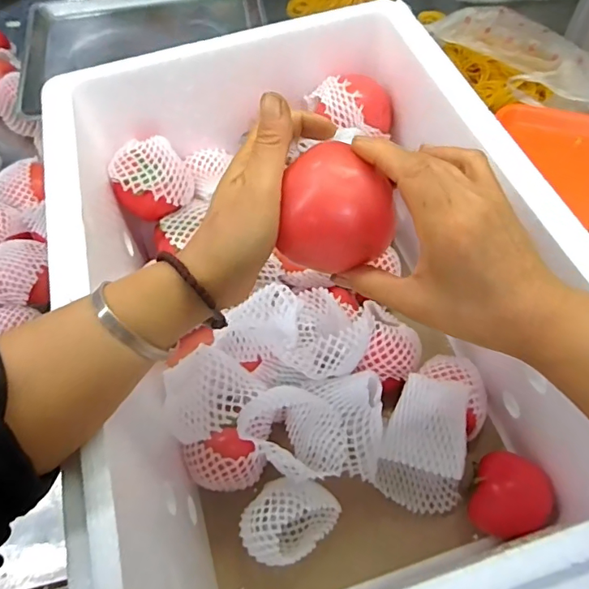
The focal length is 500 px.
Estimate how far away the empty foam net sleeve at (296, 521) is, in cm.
42.6
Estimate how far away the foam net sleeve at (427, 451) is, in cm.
44.6
